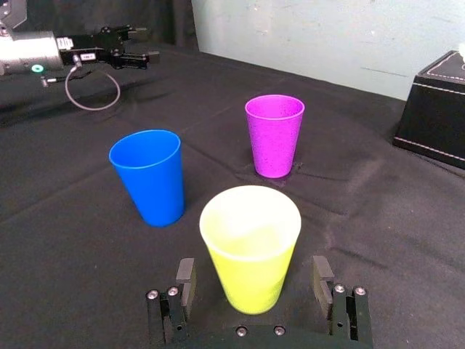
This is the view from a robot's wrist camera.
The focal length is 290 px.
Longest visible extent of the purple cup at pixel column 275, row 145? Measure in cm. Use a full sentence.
The length of the purple cup at pixel column 275, row 145 is about 9.7 cm.
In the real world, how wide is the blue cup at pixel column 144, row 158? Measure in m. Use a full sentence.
The real width of the blue cup at pixel column 144, row 158 is roughly 0.052 m.
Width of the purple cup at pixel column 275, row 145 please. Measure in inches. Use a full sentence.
To grasp the purple cup at pixel column 275, row 145, the gripper must open about 2.0 in.
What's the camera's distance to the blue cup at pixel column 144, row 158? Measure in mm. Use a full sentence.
Relative to the camera, the blue cup at pixel column 144, row 158 sits at a depth of 290 mm.
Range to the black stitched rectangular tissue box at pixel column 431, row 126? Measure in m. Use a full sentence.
In this image, the depth of the black stitched rectangular tissue box at pixel column 431, row 126 is roughly 0.339 m.
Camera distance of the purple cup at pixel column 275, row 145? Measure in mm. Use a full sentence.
The camera is separated from the purple cup at pixel column 275, row 145 by 306 mm.
